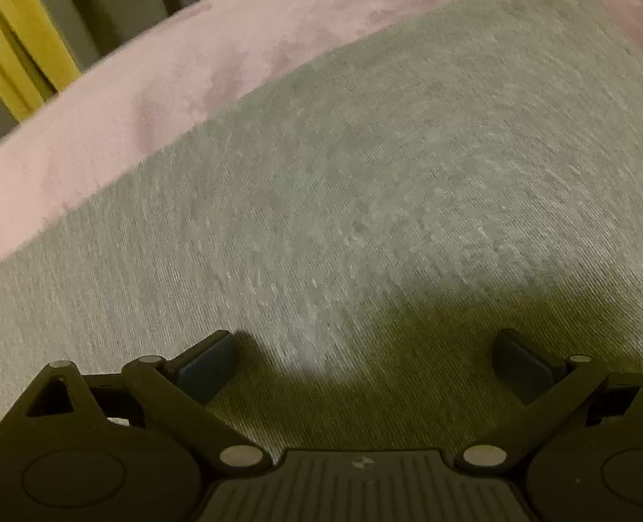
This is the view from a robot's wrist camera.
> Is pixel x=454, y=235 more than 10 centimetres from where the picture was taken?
yes
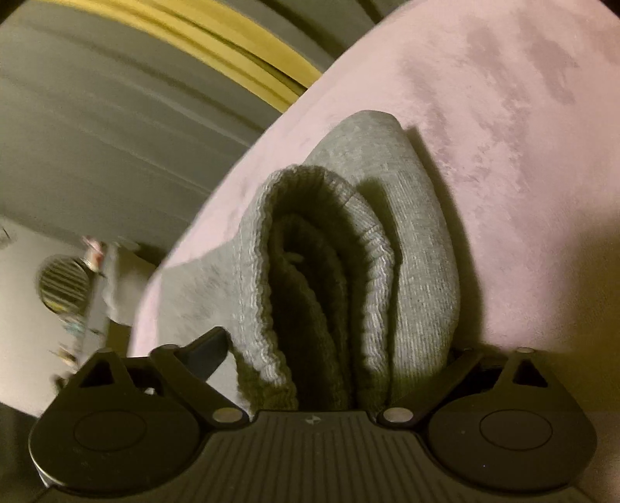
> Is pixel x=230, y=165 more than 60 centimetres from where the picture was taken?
yes
